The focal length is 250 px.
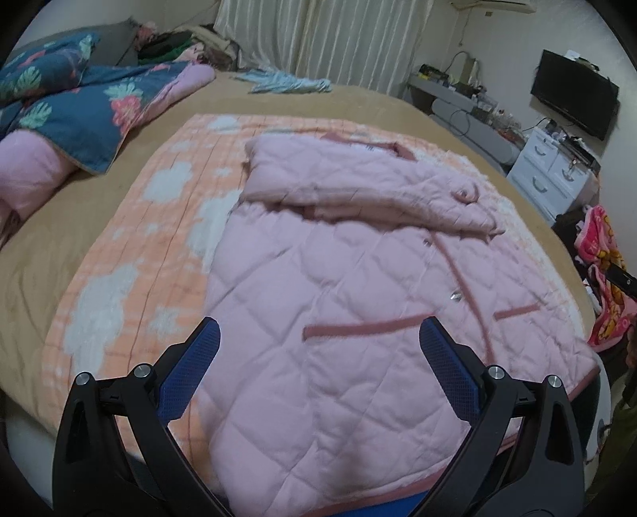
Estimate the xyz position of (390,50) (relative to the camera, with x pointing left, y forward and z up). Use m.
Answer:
(-0.791, 1.906, 2.227)

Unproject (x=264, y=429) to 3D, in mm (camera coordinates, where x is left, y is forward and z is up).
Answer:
(38, 139, -125)

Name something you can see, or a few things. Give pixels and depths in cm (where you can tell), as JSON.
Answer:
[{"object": "blue floral quilt", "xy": [80, 103]}, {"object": "pink quilted jacket", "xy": [350, 286], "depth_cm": 23.9}, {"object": "wall TV", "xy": [573, 96]}]

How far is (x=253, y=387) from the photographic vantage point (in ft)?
0.51

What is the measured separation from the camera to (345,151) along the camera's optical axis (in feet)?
1.23

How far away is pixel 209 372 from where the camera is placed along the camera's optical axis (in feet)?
0.53

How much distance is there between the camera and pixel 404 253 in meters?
0.29

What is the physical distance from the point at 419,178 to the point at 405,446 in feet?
1.24

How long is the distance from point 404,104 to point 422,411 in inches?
68.02

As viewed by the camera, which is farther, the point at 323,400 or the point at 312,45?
the point at 312,45

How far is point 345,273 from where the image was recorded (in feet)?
0.82

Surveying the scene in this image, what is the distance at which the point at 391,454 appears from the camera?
0.470 feet

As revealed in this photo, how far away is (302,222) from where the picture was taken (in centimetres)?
30.2

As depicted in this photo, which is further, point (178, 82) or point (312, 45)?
point (312, 45)

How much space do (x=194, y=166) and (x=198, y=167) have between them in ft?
0.03

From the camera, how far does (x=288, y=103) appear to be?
0.80m

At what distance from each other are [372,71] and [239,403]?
2.96 metres

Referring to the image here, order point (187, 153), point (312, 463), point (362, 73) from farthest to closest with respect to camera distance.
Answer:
point (362, 73), point (187, 153), point (312, 463)
